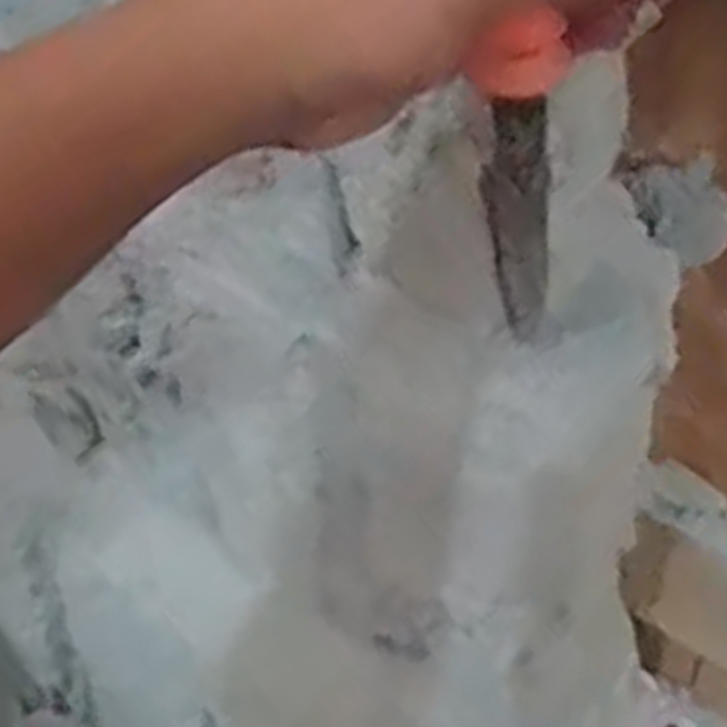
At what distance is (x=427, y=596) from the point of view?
24.81 inches

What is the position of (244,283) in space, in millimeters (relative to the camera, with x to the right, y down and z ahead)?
(-49, -33, 602)

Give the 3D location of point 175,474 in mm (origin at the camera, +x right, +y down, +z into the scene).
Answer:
(-92, 54, 726)

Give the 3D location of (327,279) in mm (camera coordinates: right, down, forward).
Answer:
(-14, -33, 570)

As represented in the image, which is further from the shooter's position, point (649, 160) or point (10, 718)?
point (10, 718)

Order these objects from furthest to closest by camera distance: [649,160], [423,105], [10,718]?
1. [10,718]
2. [649,160]
3. [423,105]

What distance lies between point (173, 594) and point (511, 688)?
20.1 cm

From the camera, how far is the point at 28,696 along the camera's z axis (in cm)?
91.9

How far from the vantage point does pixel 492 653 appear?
634 mm

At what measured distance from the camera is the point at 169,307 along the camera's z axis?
63.9 centimetres

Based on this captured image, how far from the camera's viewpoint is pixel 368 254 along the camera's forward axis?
1.765ft

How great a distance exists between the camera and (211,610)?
761 millimetres

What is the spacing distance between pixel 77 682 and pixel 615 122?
0.534 m

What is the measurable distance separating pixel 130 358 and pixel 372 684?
0.192 metres

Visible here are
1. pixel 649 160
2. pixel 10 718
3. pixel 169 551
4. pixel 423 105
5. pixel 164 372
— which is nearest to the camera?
pixel 423 105

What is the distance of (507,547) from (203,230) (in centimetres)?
17.8

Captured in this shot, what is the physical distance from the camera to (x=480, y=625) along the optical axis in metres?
0.620

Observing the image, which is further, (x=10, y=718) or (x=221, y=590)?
(x=10, y=718)

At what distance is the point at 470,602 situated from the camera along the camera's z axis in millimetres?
606

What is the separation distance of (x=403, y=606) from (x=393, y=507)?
5.9 centimetres

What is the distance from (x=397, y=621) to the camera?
65.8cm

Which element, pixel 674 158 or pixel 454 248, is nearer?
pixel 454 248
